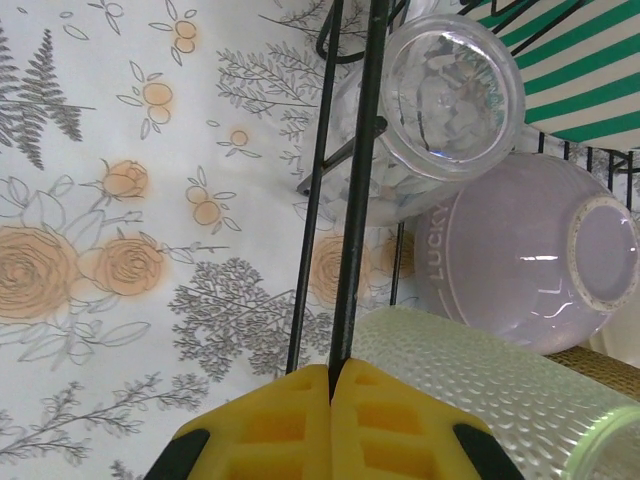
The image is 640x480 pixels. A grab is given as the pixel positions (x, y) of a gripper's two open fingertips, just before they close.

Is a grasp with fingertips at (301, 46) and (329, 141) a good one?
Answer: Yes

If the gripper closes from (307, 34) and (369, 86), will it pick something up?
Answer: No

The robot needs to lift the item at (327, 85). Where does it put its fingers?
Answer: [[305, 68], [346, 92]]

